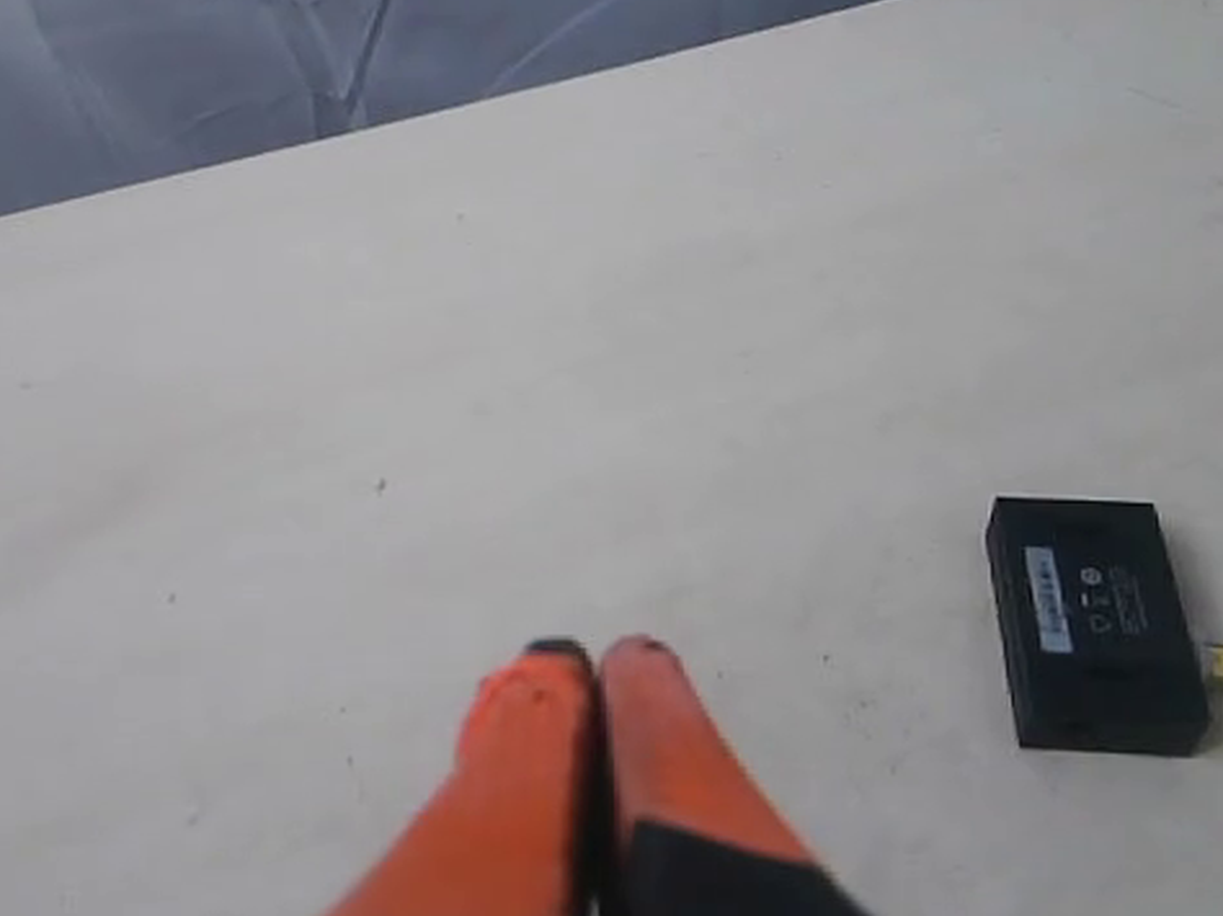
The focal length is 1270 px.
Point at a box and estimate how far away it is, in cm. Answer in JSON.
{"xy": [1090, 617], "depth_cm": 40.5}
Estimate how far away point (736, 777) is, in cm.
9.1
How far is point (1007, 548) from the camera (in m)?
0.425
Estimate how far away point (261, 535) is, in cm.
47.7
